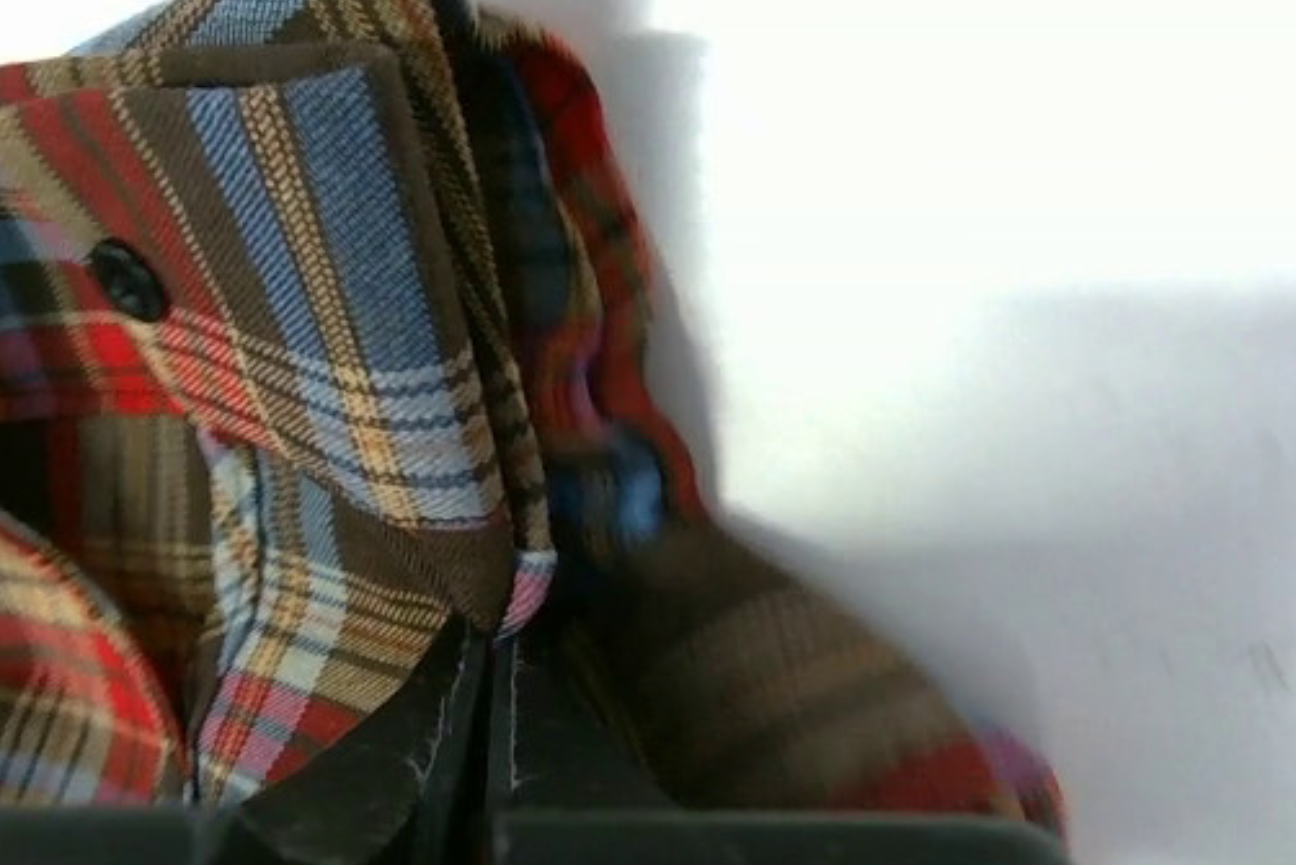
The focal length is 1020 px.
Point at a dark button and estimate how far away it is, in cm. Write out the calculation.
Position in the image: (114, 264)
Endpoints: (101, 244), (156, 318)
Span in the image = sqrt((156 - 101)^2 + (318 - 244)^2) = 92 px
Physical span: about 1.1 cm
Distance = focal length * physical span / span in the image = 1020 * 1.1 / 92 = 12.2 cm
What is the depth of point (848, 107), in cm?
10.8
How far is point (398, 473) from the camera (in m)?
0.120
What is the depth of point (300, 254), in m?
0.109
